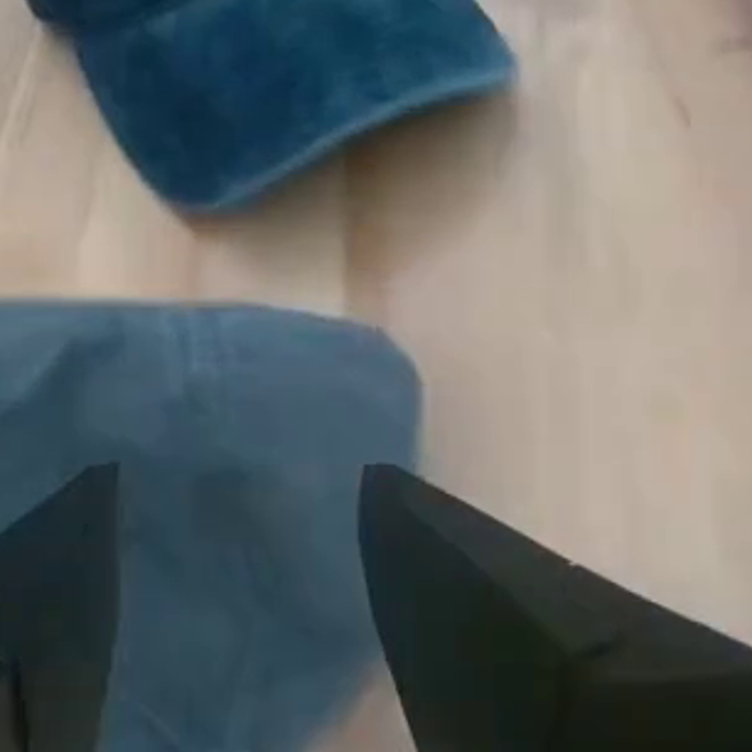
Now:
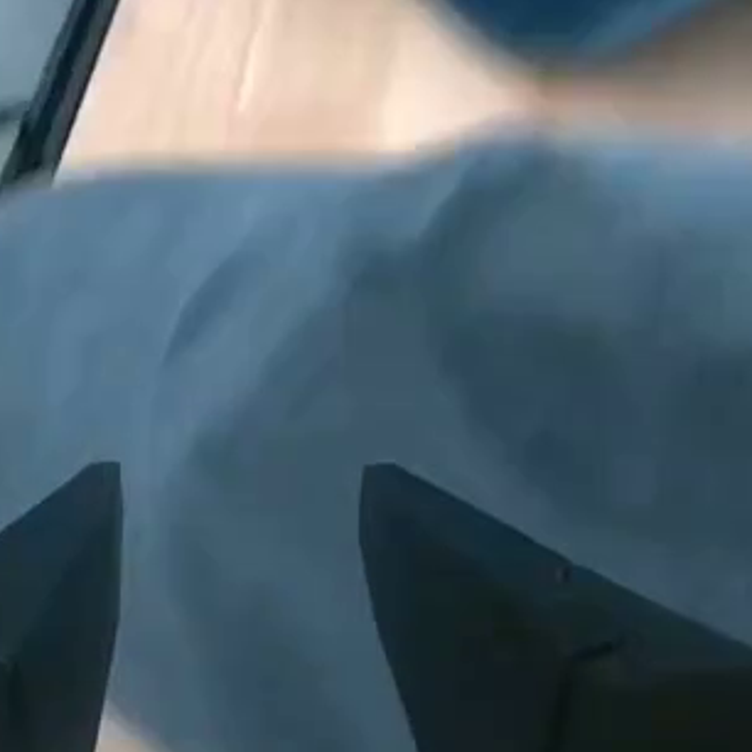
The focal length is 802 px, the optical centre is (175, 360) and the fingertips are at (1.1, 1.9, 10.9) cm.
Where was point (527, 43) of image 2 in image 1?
[185, 197]
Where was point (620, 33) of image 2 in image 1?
[248, 188]
